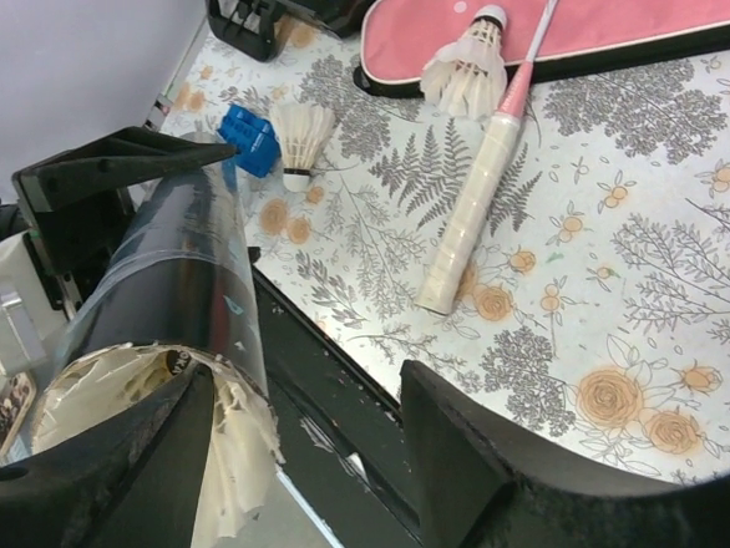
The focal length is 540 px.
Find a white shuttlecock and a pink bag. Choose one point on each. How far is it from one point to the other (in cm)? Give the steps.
White shuttlecock: pixel (464, 75), depth: about 39.8 cm
Pink bag: pixel (606, 36), depth: about 38.8 cm
Difference in the image plane: about 10.4 cm
Depth difference = 39.8 - 38.8 = 1.0 cm
Total distance = sqrt(difference in the image plane^2 + depth difference^2) = sqrt(10.4^2 + 1.0^2) = 10.4 cm
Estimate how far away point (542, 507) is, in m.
0.06
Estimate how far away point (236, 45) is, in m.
0.63
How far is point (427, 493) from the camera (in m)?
0.12
